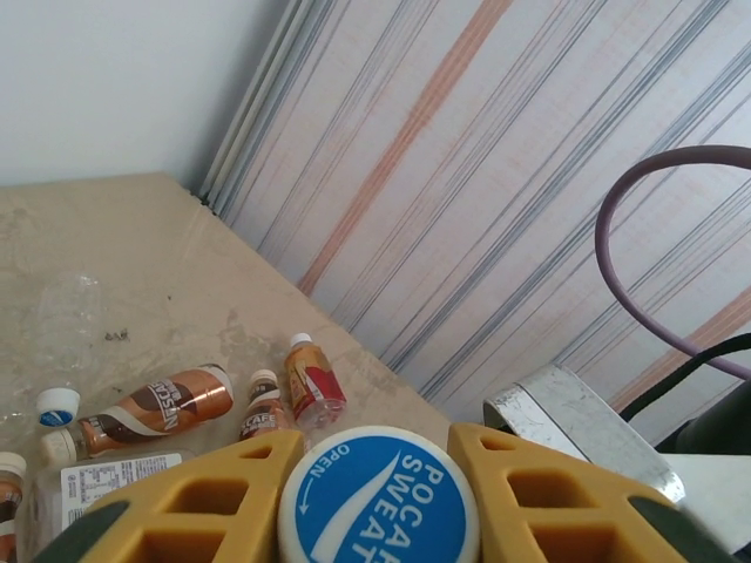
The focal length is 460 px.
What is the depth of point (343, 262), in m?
0.824
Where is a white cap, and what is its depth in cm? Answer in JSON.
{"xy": [55, 404], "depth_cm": 38.4}
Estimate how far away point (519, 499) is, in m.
0.061
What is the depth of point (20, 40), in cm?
50.1
